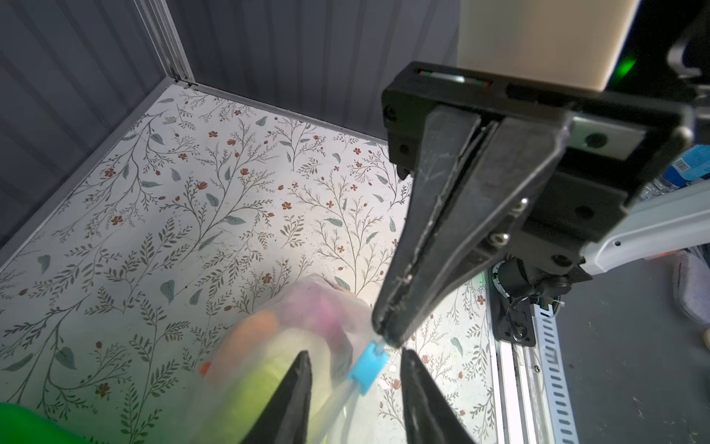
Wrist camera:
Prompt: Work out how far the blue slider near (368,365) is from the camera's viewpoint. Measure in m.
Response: The blue slider near (368,365) sits about 0.084 meters away.

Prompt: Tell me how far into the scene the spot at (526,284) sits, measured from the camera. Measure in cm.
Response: The depth is 39.9 centimeters.

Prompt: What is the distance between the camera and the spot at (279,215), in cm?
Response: I'd estimate 44.3 centimeters.

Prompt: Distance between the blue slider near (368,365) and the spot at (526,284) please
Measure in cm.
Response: Somewhere around 41.8 centimeters.

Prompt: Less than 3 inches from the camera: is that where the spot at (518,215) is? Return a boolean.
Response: false

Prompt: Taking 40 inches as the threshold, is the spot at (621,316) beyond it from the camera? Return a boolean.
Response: false

